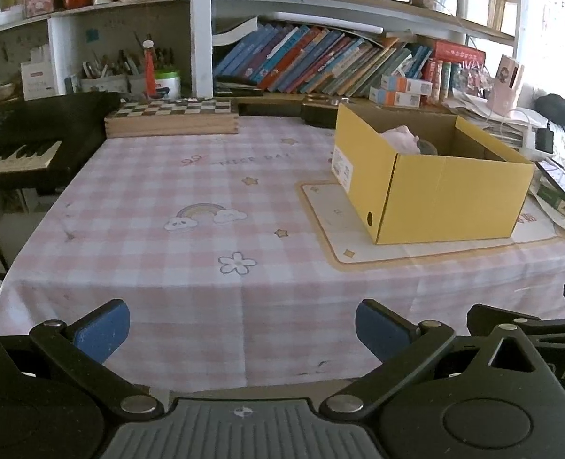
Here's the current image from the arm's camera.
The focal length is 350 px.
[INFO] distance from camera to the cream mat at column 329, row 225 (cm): 44.2
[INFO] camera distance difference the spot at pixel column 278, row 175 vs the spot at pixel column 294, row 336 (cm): 16.4
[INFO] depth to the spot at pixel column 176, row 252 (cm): 37.4
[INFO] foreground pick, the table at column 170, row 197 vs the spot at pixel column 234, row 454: spot at pixel column 234, row 454
